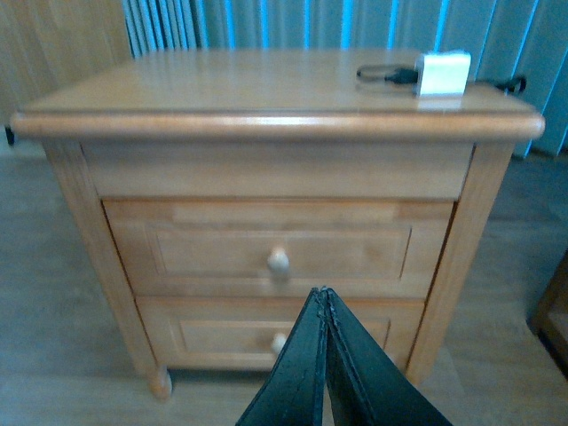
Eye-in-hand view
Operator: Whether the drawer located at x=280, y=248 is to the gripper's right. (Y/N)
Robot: N
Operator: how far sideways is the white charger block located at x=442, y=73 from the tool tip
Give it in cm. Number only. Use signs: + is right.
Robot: +14.2
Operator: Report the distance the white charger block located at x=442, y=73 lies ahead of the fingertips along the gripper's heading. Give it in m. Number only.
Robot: 0.283
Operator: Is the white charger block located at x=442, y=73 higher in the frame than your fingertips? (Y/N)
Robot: Y
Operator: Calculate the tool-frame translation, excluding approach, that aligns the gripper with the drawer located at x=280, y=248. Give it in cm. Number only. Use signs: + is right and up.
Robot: [-1.4, -16.0]
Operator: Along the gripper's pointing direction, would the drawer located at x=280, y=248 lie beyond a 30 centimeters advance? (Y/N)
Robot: N
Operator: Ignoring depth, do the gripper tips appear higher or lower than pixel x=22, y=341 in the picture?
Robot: higher
